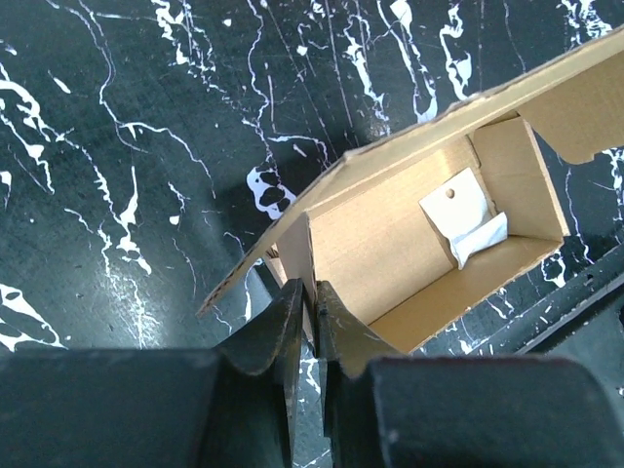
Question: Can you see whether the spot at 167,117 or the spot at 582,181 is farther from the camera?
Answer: spot at 582,181

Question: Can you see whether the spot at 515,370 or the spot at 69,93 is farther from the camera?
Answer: spot at 69,93

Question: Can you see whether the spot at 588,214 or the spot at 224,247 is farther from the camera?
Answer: spot at 588,214

